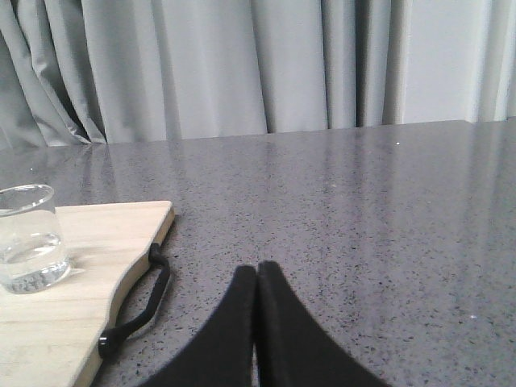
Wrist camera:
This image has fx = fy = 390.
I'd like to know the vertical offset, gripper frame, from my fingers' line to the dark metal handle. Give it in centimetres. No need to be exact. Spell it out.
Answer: Down by nine centimetres
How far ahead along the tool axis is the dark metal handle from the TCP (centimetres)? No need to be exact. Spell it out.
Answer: Eight centimetres
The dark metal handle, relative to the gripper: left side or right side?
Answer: Left
